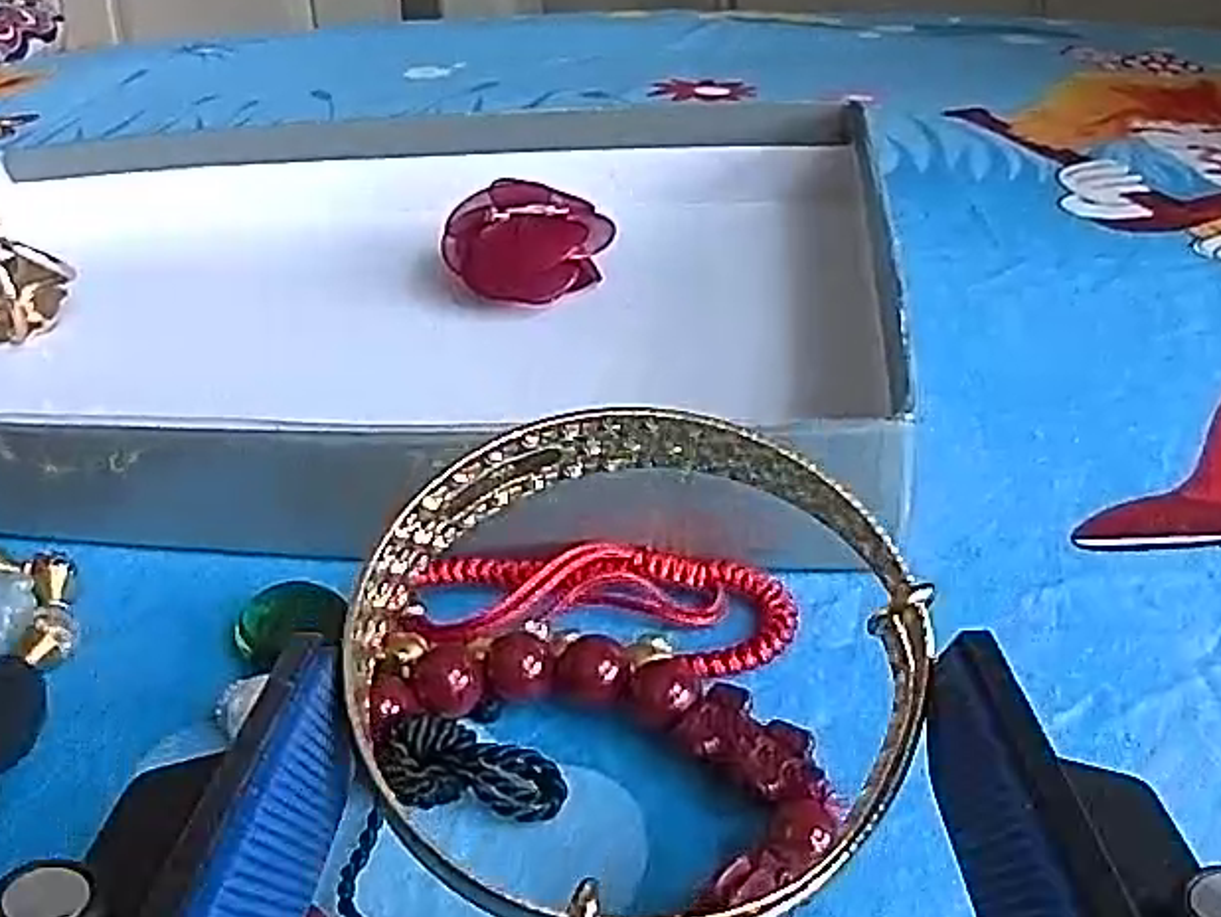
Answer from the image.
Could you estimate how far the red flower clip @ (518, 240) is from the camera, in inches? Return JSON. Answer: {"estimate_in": 11.7}
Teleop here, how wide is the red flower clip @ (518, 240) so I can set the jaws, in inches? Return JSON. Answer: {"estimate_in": 1.6}
